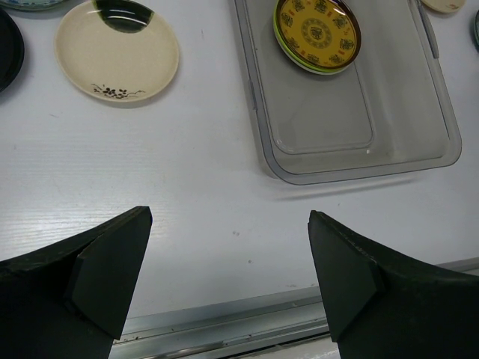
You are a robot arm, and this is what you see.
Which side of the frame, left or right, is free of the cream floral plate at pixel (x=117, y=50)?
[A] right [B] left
A
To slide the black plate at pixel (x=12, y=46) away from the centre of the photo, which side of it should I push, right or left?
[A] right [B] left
A
